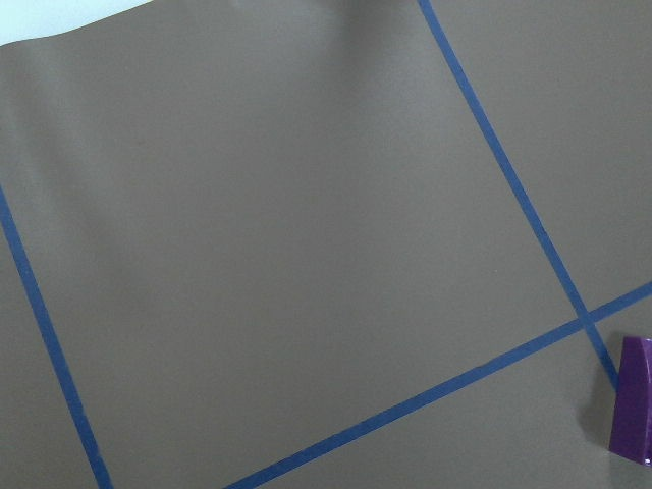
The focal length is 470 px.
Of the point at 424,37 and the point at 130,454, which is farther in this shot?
the point at 424,37

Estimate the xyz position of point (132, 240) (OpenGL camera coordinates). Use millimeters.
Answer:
(-157, 5, -384)

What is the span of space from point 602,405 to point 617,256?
0.13m

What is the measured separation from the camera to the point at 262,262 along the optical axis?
0.39 meters

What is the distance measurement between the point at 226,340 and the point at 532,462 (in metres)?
0.26

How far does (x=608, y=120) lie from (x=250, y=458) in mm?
423

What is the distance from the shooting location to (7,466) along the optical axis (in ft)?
1.16

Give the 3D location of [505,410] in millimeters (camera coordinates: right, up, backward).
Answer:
(145, -132, -383)

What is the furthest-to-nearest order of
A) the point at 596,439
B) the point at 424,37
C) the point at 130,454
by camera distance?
1. the point at 424,37
2. the point at 596,439
3. the point at 130,454

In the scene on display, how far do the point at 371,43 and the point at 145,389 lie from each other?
1.141 ft

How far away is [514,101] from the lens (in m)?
0.42

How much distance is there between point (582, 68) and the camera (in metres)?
0.43

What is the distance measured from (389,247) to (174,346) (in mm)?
191

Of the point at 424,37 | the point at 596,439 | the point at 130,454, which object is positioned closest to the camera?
the point at 130,454

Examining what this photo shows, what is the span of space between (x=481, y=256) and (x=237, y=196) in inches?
8.29

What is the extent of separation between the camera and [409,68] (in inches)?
16.55

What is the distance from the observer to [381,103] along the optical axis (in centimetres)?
41.4

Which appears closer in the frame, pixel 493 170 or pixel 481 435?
pixel 481 435

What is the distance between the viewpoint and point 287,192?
39.8cm

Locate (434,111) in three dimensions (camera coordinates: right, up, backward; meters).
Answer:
(0.095, 0.119, -0.416)

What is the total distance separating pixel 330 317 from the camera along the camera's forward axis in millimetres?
385

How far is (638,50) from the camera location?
1.435 ft
